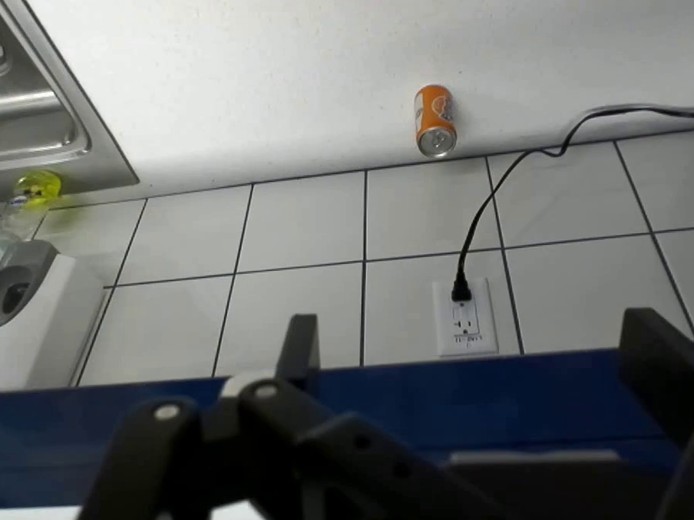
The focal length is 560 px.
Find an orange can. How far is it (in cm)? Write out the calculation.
Pixel: (431, 102)
Opposite edges: (433, 84), (437, 157)
Size in pixels = √((437 − 433)² + (157 − 84)²) = 73 px
True size ≈ 10.6 cm
Distance = focal length × true size ÷ size in pixels = 560 × 10.6 ÷ 73 = 81.3 cm
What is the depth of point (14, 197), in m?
0.996
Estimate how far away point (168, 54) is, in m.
0.803
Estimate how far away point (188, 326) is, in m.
0.783
